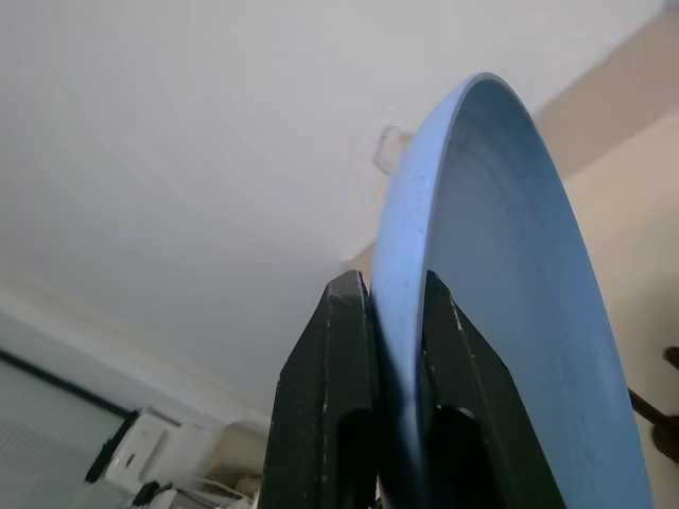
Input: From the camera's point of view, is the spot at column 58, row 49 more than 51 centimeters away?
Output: Yes
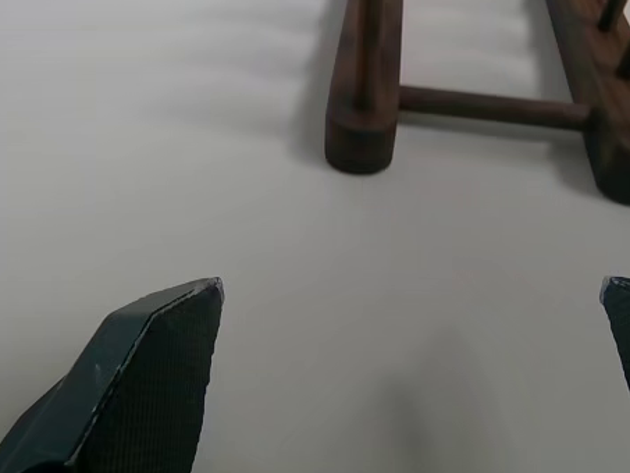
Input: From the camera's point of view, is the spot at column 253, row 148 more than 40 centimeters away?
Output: No
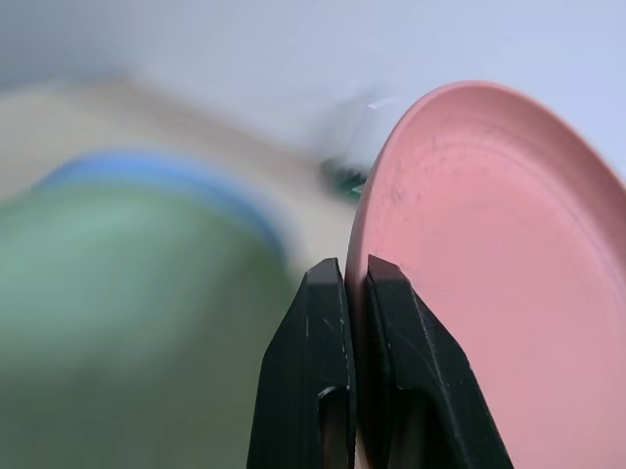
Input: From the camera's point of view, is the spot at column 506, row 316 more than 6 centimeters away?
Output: Yes
